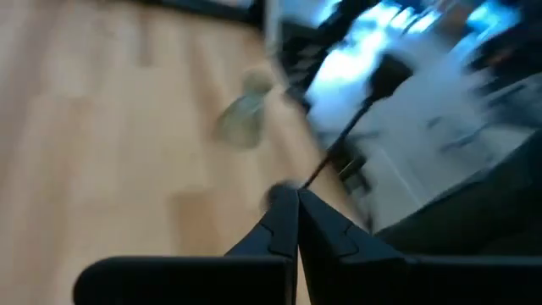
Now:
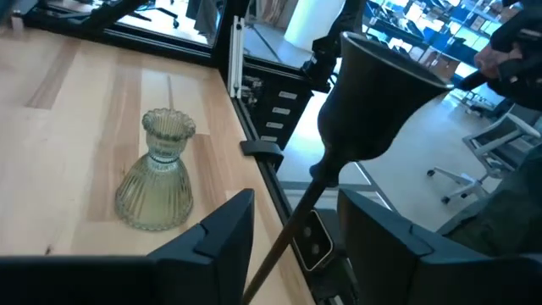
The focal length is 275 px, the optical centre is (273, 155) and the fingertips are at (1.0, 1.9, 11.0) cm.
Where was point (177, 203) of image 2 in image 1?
[255, 132]
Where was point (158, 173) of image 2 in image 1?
[247, 111]
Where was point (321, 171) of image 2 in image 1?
[366, 107]
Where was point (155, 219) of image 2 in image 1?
[243, 140]
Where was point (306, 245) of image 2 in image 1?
[341, 164]
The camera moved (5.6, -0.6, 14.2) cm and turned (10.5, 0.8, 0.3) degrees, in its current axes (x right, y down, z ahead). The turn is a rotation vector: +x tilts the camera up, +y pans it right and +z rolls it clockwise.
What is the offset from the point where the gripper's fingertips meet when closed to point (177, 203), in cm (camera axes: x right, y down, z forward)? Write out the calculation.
In image 1: (255, 132)
Lens distortion: small
With the camera's turn undone = (255, 132) rotated by (-10.5, -0.8, -0.3) degrees = (251, 183)
Shift in x = 251 - 177 = 74 px
Pixels from centre = 251 - 273 = -22 px
Depth = (focal length * move right - pixels from centre * move ahead) / shift = (275 * 5.6 - (-22) * 14.2) / 74 = (1540 - (-312.4)) / 74 = 1852.4 / 74 = 25.0 cm
Right of the camera = (x - centre x) * depth / focal length = (177 - 273) * 25.0 / 275 = -8.7 cm
Down from the camera = (y - centre y) * depth / focal length = (203 - 155) * 25.0 / 275 = 4.4 cm
From the fingertips = (right, down, depth) - fingertips = (-8.7, 4.4, 25.0) - (1.0, 1.9, 11.0) = (-9.7, 2.5, 14.0) cm
Is that point where the fingertips would close? no
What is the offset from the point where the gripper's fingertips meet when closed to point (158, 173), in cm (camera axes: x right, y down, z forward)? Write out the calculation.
In image 1: (247, 111)
Lens distortion: small
With the camera's turn undone = (247, 111) rotated by (-10.5, -0.8, -0.3) degrees = (243, 162)
Shift in x = 243 - 158 = 85 px
Pixels from centre = 243 - 273 = -30 px
Depth = (focal length * move right - pixels from centre * move ahead) / shift = (275 * 5.6 - (-30) * 14.2) / 85 = (1540 - (-426)) / 85 = 1966 / 85 = 23.1 cm
Right of the camera = (x - centre x) * depth / focal length = (158 - 273) * 23.1 / 275 = -9.7 cm
Down from the camera = (y - centre y) * depth / focal length = (173 - 155) * 23.1 / 275 = 1.5 cm
From the fingertips = (right, down, depth) - fingertips = (-9.7, 1.5, 23.1) - (1.0, 1.9, 11.0) = (-10.7, -0.4, 12.1) cm
Is that point where the fingertips would close? no
